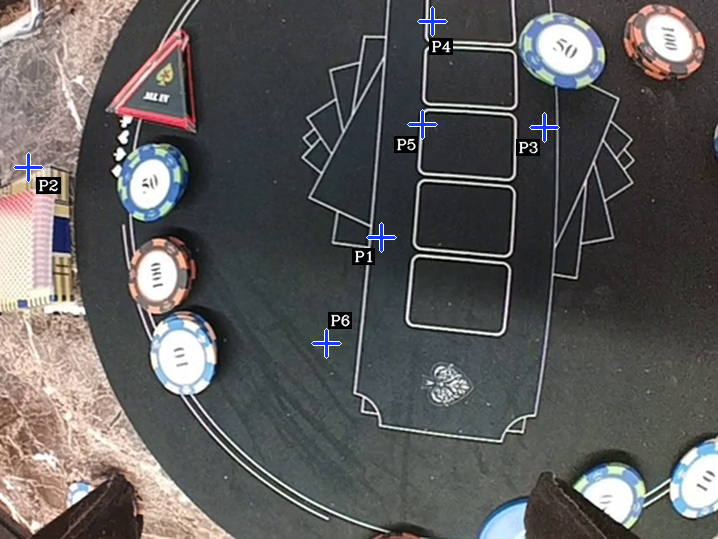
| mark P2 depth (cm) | 28.3 |
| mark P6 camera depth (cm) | 22.5 |
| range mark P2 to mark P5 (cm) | 28.2 |
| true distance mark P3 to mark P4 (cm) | 7.9 |
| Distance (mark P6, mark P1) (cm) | 5.7 |
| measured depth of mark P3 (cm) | 20.6 |
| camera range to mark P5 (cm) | 21.9 |
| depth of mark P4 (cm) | 22.0 |
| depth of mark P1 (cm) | 22.1 |
